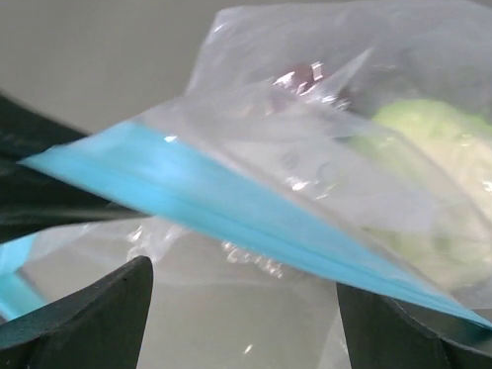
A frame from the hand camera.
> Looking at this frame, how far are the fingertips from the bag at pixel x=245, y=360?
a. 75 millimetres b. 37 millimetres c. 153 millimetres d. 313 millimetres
c.
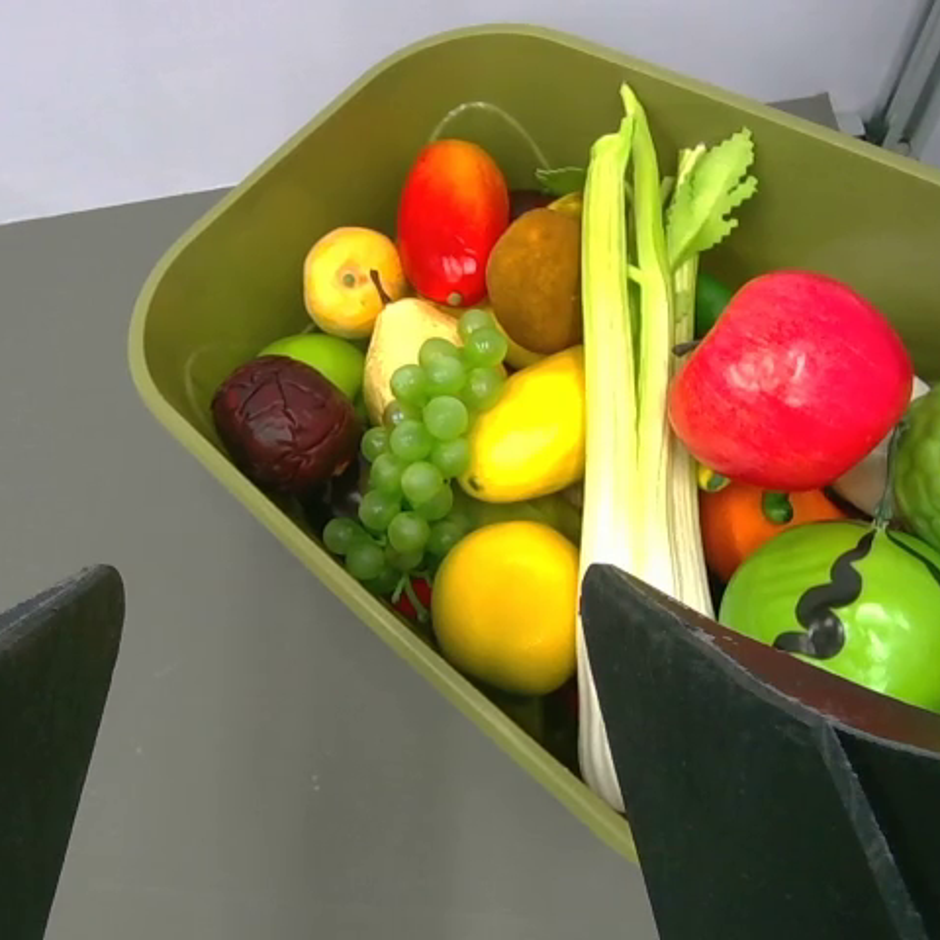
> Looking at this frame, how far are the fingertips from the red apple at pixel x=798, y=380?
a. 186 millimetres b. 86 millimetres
a.
